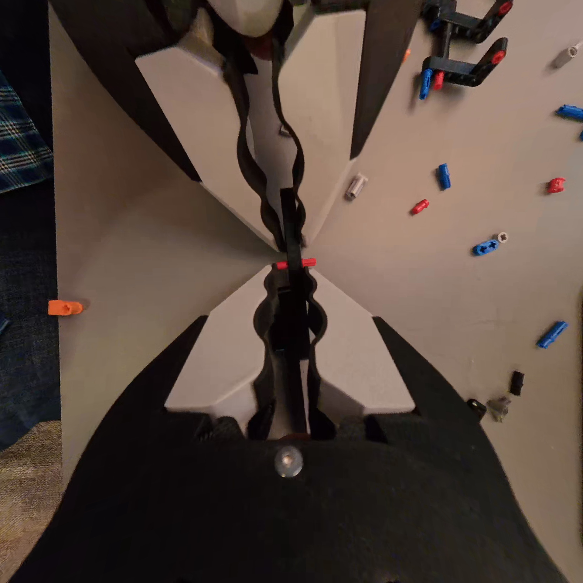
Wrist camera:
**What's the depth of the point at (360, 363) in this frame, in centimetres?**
Depth: 7.5 centimetres.

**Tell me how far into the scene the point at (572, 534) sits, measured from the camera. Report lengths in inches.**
7.0 inches, roughly.

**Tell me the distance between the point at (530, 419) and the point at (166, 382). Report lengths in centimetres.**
Approximately 23.9 centimetres.

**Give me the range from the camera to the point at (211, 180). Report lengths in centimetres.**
The point at (211, 180) sits about 10.2 centimetres away.

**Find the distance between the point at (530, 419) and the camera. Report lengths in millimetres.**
174 millimetres.

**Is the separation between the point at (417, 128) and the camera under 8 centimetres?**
No

